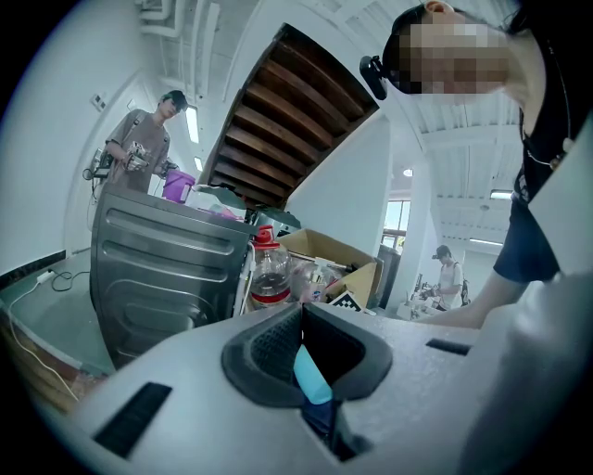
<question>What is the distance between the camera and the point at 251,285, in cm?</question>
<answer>It's 59.3 centimeters away.</answer>
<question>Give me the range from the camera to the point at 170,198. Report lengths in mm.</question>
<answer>Estimated at 547 millimeters.</answer>
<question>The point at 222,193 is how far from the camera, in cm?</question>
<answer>The point at 222,193 sits about 99.4 centimeters away.</answer>
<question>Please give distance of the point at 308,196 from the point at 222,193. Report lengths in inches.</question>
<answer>I get 49.4 inches.</answer>
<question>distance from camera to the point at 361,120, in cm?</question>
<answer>About 124.4 centimeters.</answer>
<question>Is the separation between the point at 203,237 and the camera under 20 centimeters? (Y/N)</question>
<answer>N</answer>
